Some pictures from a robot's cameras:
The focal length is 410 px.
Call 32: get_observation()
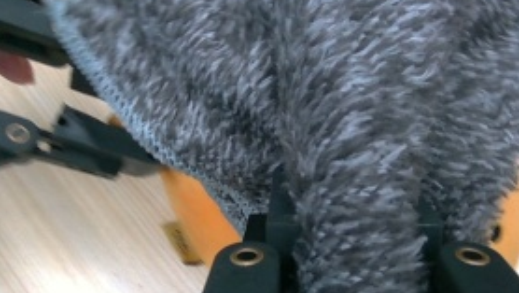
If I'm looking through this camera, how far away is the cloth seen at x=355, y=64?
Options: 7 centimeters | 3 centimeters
7 centimeters

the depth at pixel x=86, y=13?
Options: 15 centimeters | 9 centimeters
9 centimeters

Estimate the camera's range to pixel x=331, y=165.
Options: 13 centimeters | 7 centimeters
7 centimeters

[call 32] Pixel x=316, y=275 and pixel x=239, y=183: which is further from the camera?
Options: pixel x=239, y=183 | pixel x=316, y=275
pixel x=239, y=183

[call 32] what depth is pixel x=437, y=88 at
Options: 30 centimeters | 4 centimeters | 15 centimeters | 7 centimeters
7 centimeters

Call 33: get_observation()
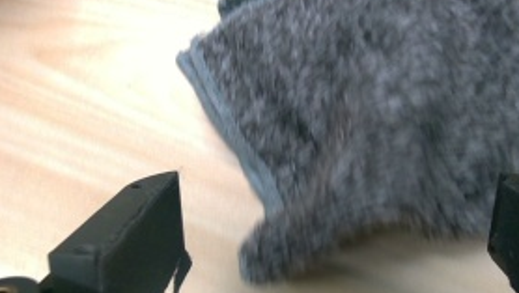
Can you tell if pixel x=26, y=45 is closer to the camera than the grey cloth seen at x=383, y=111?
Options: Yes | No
No

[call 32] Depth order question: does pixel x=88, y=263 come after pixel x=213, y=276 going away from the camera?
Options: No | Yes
Yes

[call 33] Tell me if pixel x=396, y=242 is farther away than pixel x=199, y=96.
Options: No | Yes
No

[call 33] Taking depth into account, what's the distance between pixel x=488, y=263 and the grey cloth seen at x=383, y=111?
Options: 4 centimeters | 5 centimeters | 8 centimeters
8 centimeters

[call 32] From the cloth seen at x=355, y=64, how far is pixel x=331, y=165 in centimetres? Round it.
2 centimeters

